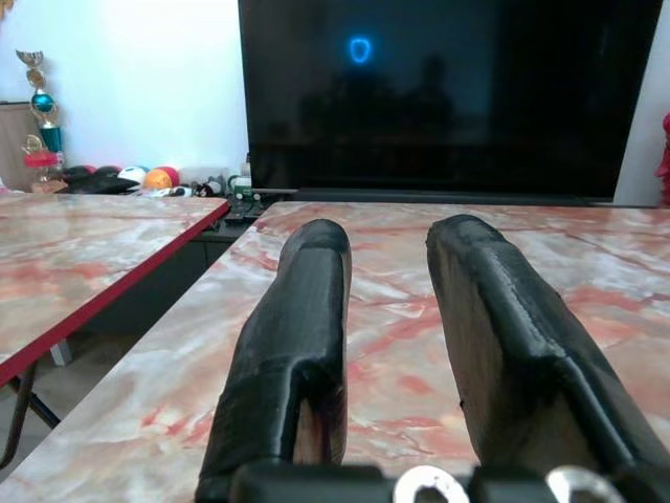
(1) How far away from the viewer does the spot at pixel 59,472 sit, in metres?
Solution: 0.263 m.
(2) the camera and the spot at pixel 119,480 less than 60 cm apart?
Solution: Yep.
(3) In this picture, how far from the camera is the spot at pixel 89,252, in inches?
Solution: 22.7 in.
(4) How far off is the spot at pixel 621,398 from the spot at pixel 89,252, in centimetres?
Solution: 63.9 cm.
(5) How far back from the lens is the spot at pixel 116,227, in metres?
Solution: 0.665 m.
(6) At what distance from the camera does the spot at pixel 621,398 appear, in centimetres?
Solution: 6.5 cm.
